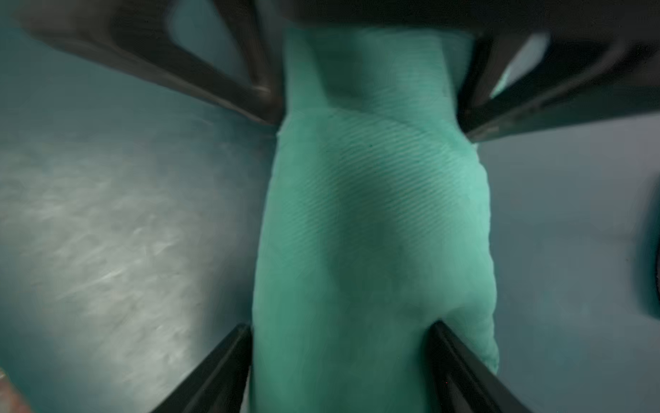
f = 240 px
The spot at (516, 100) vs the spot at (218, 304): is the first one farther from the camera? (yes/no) No
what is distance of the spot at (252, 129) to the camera 13.7 cm
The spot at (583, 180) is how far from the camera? 26.3 cm
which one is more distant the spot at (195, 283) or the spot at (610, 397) The spot at (610, 397)
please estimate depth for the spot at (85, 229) 10.9 cm
